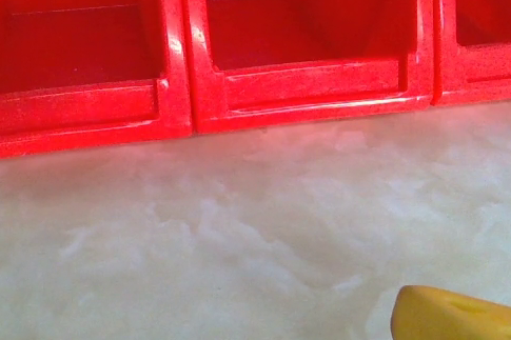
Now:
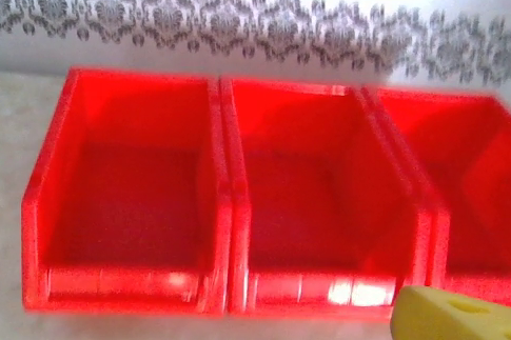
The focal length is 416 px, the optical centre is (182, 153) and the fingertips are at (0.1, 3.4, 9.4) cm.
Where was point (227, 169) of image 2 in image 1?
out of view
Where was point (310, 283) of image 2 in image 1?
[294, 74]
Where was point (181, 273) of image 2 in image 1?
[128, 86]
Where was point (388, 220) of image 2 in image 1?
[377, 3]
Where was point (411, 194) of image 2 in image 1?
out of view
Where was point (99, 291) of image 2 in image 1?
[24, 124]
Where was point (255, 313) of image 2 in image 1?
[230, 121]
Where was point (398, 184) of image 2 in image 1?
out of view
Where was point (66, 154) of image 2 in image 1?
out of view
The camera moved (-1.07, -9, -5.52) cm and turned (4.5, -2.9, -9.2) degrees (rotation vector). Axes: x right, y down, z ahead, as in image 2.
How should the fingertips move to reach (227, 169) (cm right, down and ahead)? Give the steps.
In image 1: out of view, so can't triangulate
Estimated depth ~ 26.4 cm
Right of the camera = (x - centre x) * depth / focal length = (227 - 182) * 26.4 / 416 = 2.9 cm
Down from the camera = (y - centre y) * depth / focal length = (169 - 153) * 26.4 / 416 = 1.0 cm
From the fingertips = (right, down, depth) - fingertips = (2.9, 1.0, 26.4) - (0.1, 3.4, 9.4) = (2.8, -2.4, 17.0) cm
Between the fingers? no
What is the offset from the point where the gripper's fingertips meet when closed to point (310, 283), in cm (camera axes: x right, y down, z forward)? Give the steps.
In image 1: (294, 74)
Lens distortion: small
Corrected for the turn = (294, 74) rotated by (-4.5, 2.9, 9.2) degrees = (324, 127)
Shift in y = 127 - 283 = -156 px
Pixels from centre = 127 - 153 = -26 px
Depth = (focal length * move down - pixels from centre * move ahead) / shift = (416 * (-9) - (-26) * (-5.52)) / (-156) = (-3744 - 143.52) / (-156) = -3887.52 / (-156) = 24.9 cm
Right of the camera = (x - centre x) * depth / focal length = (310 - 182) * 24.9 / 416 = 7.7 cm
Down from the camera = (y - centre y) * depth / focal length = (283 - 153) * 24.9 / 416 = 7.8 cm
From the fingertips = (right, down, depth) - fingertips = (7.7, 7.8, 24.9) - (0.1, 3.4, 9.4) = (7.6, 4.4, 15.5) cm
Between the fingers? no
